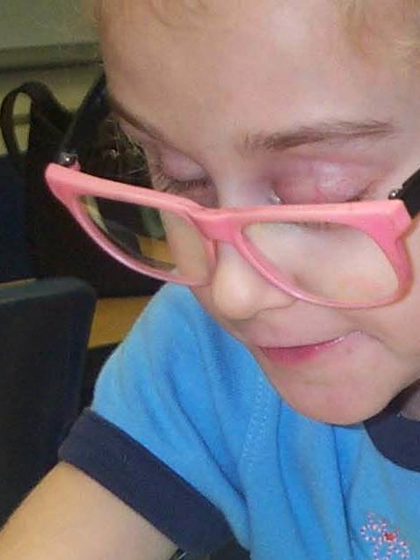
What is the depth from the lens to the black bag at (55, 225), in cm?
225.8
